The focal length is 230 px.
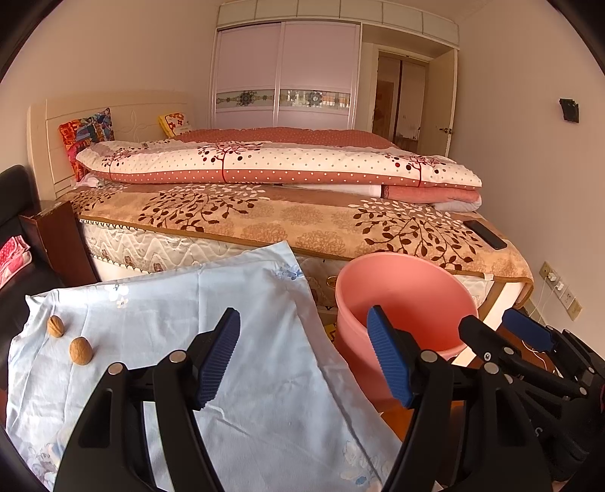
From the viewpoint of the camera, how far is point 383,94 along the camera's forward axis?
279.7cm

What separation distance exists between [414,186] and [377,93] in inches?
125.71

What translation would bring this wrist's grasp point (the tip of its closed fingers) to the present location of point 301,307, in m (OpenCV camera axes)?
(-0.002, 0.046, 0.188)

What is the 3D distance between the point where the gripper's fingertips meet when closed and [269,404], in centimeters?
13.9

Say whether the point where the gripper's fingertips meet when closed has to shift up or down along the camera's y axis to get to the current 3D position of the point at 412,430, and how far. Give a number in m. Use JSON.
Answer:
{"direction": "down", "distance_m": 0.018}

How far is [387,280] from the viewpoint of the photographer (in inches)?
16.16

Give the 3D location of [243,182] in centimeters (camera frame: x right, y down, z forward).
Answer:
(-19.0, -21.5, 71.0)

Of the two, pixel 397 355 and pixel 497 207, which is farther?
pixel 497 207

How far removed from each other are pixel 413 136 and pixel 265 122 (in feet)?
7.34

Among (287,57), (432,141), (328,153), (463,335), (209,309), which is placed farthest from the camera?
(432,141)

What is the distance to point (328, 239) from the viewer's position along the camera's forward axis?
497 millimetres

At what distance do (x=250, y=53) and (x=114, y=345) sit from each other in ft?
10.04

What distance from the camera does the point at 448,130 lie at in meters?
1.96

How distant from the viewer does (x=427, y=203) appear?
0.68 metres

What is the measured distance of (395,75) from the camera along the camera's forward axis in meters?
2.54

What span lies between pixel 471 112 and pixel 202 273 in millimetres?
2575

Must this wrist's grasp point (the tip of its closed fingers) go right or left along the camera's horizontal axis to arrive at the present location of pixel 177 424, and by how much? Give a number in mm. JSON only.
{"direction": "left", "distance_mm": 37}

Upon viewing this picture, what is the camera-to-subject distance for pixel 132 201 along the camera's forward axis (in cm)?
61.7

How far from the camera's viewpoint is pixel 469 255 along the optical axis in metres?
0.46

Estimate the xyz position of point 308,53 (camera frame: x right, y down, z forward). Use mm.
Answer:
(60, -2206, 1929)

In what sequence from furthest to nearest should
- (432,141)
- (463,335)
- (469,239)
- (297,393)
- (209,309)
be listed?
(432,141)
(469,239)
(209,309)
(297,393)
(463,335)

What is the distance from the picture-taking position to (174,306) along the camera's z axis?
29.6 cm

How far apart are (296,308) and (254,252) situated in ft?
0.49

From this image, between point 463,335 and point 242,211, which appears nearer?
point 463,335

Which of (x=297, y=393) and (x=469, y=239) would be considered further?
(x=469, y=239)

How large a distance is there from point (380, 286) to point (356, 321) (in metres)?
0.18

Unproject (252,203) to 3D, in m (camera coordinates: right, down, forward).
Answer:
(-0.133, -0.121, 0.602)
